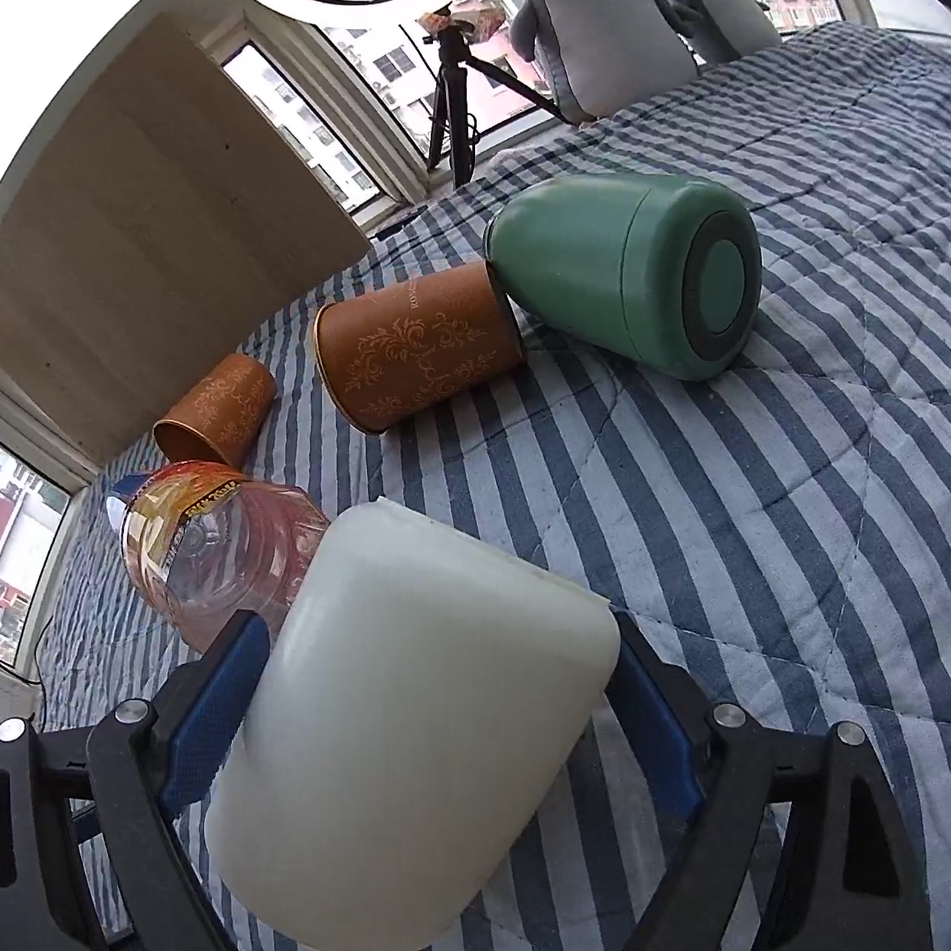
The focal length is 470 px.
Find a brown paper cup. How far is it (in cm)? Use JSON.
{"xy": [402, 348], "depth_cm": 20.0}
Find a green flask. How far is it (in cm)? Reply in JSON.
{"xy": [640, 265], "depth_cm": 12.2}
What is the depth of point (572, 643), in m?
0.083
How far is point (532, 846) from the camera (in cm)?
10.5
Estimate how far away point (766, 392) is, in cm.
13.6
